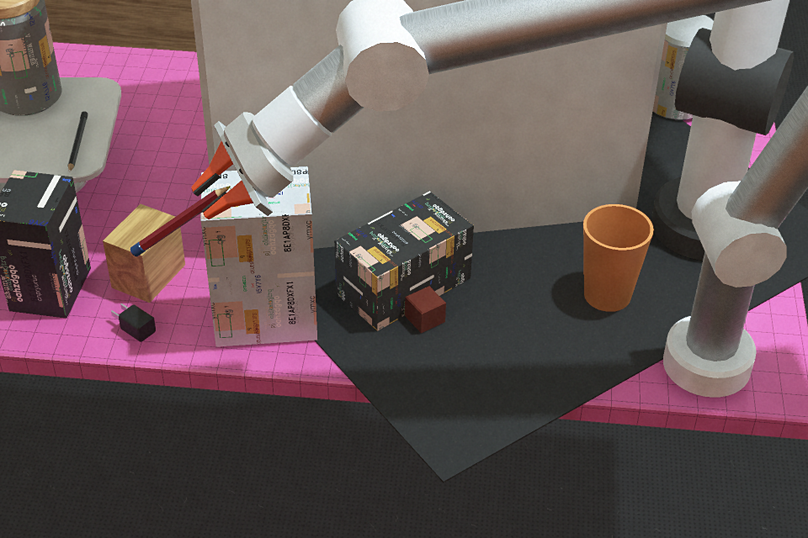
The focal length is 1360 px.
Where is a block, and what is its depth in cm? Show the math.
Pixel: (150, 265)
Edges: (116, 227), (172, 279)
Size in pixels = √((172 − 116)² + (279 − 227)²) = 76 px
Real size ≈ 8.0 cm
Distance = focal length × real size ÷ size in pixels = 1360 × 8.0 ÷ 76 = 143.2 cm
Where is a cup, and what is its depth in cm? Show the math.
Pixel: (613, 264)
Edges: (618, 204), (618, 309)
Size in pixels = 309 − 204 = 105 px
Real size ≈ 10.7 cm
Distance = focal length × real size ÷ size in pixels = 1360 × 10.7 ÷ 105 = 138.6 cm
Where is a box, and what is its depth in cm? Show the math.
Pixel: (262, 266)
Edges: (205, 260), (313, 253)
Size in pixels = √((313 − 205)² + (260 − 253)²) = 108 px
Real size ≈ 10.0 cm
Distance = focal length × real size ÷ size in pixels = 1360 × 10.0 ÷ 108 = 125.9 cm
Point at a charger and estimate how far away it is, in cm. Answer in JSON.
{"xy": [135, 322], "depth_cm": 133.2}
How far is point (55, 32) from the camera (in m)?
2.68
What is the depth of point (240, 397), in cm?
248.6
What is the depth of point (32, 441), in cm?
240.4
